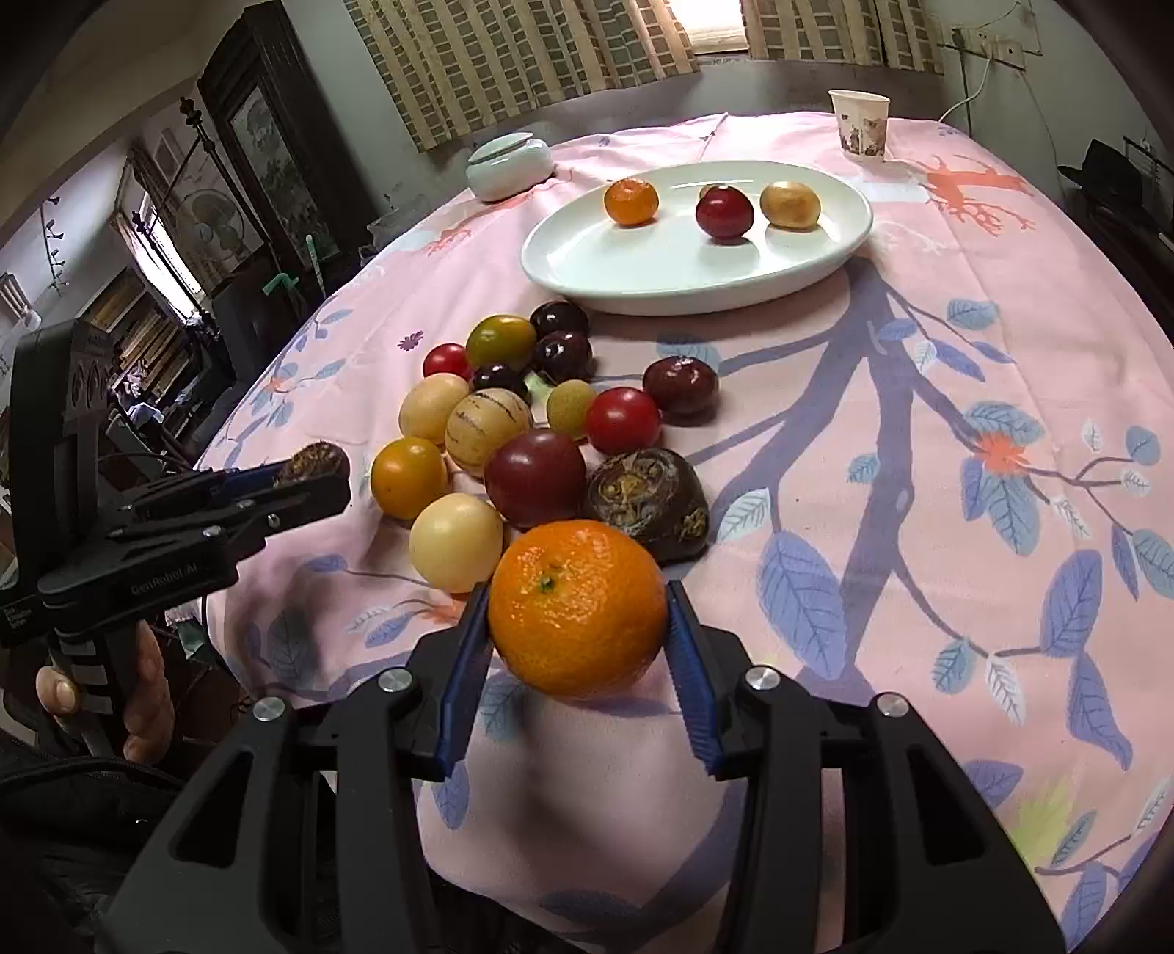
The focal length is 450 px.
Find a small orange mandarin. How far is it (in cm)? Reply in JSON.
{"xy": [577, 594], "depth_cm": 9.5}
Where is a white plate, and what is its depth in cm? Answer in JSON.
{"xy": [662, 266], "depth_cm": 27.8}
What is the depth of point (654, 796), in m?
0.090
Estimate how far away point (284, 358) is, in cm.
45.1
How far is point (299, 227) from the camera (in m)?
1.366
